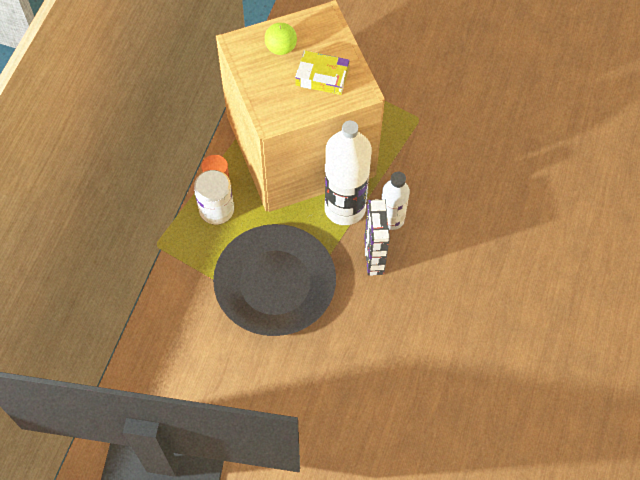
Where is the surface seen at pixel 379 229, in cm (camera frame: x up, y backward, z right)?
(2.0, -193.1, 11.5)

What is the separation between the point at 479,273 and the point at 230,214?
53.5 centimetres

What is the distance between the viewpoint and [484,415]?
1943 mm

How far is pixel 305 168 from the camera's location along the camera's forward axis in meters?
2.034

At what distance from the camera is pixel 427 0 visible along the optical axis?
2399 millimetres

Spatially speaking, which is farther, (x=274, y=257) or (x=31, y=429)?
(x=274, y=257)

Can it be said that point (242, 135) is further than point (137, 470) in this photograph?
Yes

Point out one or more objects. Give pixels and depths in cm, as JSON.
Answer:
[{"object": "can", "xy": [214, 197], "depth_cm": 202.7}]

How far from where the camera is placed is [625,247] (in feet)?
6.914

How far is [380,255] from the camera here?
199.1 cm

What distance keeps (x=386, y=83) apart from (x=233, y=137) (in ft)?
1.227

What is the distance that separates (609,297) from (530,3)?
770 mm

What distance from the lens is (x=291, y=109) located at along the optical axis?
6.276 feet

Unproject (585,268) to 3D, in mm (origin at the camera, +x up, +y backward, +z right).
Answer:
(-59, -2085, 552)

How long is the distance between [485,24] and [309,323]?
0.873 m

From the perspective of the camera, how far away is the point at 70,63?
6.772 feet

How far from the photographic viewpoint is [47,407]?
1673mm

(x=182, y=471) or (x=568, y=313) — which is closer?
(x=182, y=471)
